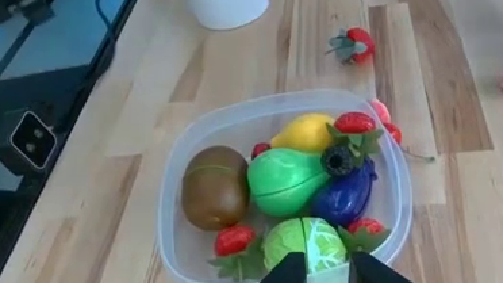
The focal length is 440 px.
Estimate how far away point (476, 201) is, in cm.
32.2
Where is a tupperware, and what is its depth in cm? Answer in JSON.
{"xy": [248, 118], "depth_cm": 39.9}
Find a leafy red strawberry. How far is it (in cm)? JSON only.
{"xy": [353, 45], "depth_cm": 42.4}
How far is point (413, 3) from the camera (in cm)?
49.0
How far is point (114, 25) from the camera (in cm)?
57.7
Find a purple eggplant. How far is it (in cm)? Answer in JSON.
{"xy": [341, 199], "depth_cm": 28.1}
